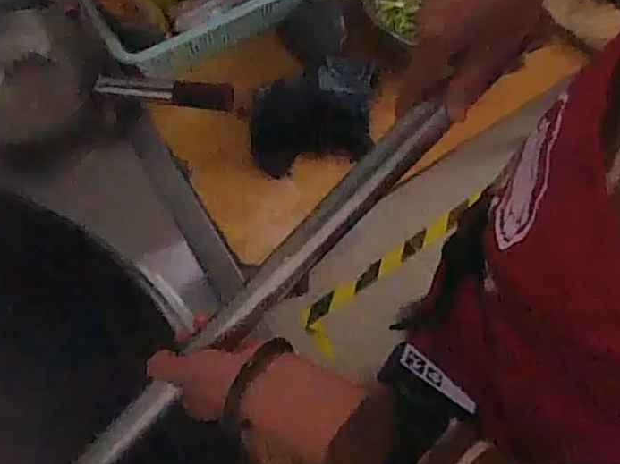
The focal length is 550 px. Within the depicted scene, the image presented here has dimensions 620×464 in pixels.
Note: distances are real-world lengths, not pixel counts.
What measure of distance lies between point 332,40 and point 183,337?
55.9 cm

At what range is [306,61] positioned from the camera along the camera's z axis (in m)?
0.84

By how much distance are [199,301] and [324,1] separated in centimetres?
49.5

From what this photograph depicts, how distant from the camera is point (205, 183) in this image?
769 mm

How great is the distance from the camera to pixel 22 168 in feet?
2.35

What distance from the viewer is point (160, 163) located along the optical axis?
30.53 inches

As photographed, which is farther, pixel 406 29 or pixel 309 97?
pixel 406 29

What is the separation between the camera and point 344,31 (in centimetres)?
84.6

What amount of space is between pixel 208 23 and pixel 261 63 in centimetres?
10.0

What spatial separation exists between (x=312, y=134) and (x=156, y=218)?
0.25 m

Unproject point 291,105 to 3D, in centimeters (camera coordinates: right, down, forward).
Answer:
(-2.9, -18.4, 77.1)

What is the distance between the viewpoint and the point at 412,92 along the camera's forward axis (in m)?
0.37

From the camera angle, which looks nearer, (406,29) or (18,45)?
(18,45)

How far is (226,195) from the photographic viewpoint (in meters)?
0.77

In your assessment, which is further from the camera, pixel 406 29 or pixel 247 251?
pixel 406 29

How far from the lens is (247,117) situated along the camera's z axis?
2.523 feet

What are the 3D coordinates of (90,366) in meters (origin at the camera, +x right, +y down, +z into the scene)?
(-0.297, 0.174, 0.773)

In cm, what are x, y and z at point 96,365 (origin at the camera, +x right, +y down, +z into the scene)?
(-29.1, 17.4, 77.6)

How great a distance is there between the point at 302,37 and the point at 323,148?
7.53 inches

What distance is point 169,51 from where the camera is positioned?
0.77m

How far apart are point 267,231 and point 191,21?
1.037 ft
